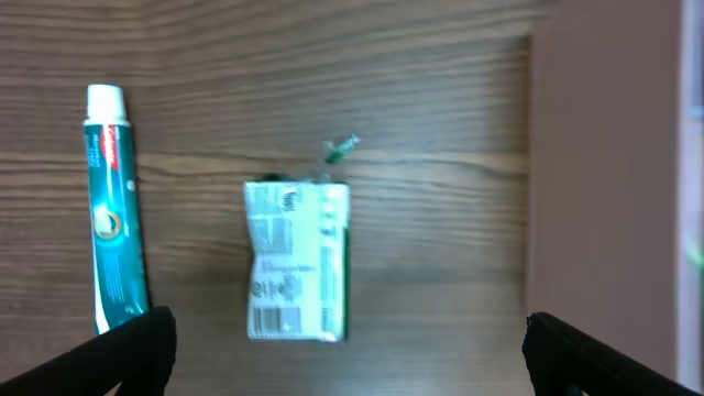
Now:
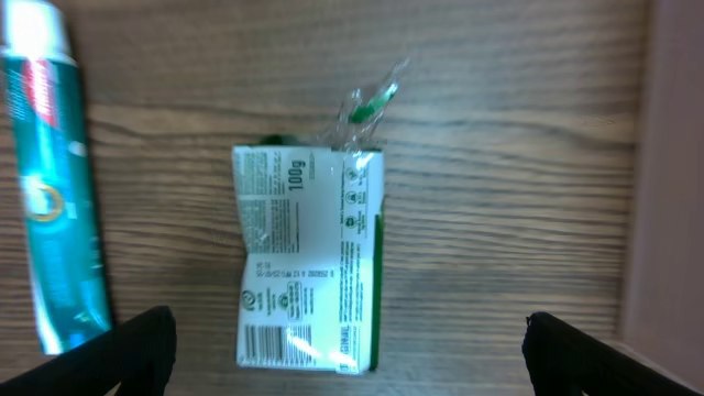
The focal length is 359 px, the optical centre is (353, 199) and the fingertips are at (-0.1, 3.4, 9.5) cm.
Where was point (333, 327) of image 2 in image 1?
[316, 307]
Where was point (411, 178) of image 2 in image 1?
[371, 202]
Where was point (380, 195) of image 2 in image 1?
[347, 214]
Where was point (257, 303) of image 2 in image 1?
[263, 291]
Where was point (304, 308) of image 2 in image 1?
[296, 294]
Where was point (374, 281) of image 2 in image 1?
[344, 274]
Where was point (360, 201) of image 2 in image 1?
[333, 219]
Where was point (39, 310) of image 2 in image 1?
[97, 305]
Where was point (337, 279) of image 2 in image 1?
[318, 273]
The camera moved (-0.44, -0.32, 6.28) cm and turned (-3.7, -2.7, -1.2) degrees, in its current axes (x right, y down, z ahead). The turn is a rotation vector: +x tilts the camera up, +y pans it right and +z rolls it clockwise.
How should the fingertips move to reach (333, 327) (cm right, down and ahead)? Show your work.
In image 1: (316, 307)
Lens distortion: small
With the camera's turn undone = (316, 307) rotated by (3.7, 2.7, 1.2) degrees = (332, 281)
Shift in y = 281 − 327 = -46 px
Pixels from centre = 281 − 199 = 82 px
Depth = (focal length × move down − pixels from centre × move ahead) / shift = (359 × (-0.32) − 82 × 6.28) / (-46) = (-114.88 − 514.96) / (-46) = -629.84 / (-46) = 13.7 cm
Right of the camera = (x − centre x) × depth / focal length = (333 − 353) × 13.7 / 359 = -0.8 cm
Down from the camera = (y − centre y) × depth / focal length = (327 − 199) × 13.7 / 359 = 4.9 cm
Offset = (right, down, depth) − fingertips = (-0.8, 4.9, 13.7) − (-0.1, 3.4, 9.5) = (-0.7, 1.5, 4.2) cm
Between the fingers? no
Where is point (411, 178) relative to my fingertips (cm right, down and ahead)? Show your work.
In image 1: (371, 202)
Lens distortion: small
With the camera's turn undone = (371, 202) rotated by (3.7, 2.7, 1.2) degrees = (388, 179)
Shift in x = 388 − 411 = -23 px
Pixels from centre = 388 − 353 = 35 px
Depth = (focal length × move right − pixels from centre × move ahead) / shift = (359 × (-0.44) − 35 × 6.28) / (-23) = (-157.96 − 219.8) / (-23) = -377.76 / (-23) = 16.4 cm
Right of the camera = (x − centre x) × depth / focal length = (411 − 353) × 16.4 / 359 = 2.6 cm
Down from the camera = (y − centre y) × depth / focal length = (178 − 199) × 16.4 / 359 = -1.0 cm
Offset = (right, down, depth) − fingertips = (2.6, -1.0, 16.4) − (-0.1, 3.4, 9.5) = (2.7, -4.4, 6.9) cm
Between the fingers? no
